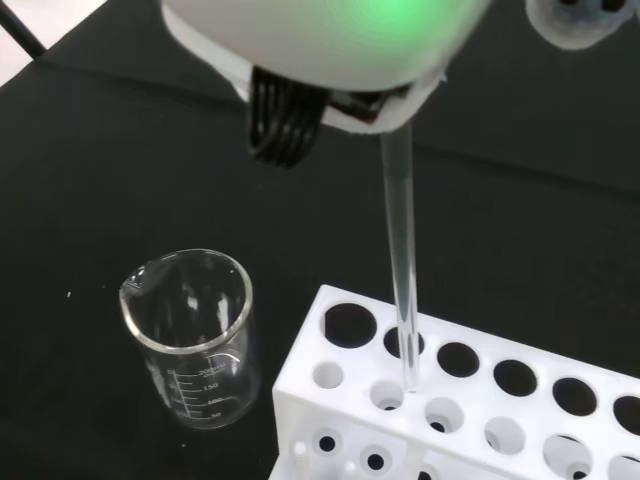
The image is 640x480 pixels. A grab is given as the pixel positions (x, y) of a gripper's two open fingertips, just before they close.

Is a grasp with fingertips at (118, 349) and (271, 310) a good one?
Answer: Yes

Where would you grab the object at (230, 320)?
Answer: [[116, 353], [273, 304]]

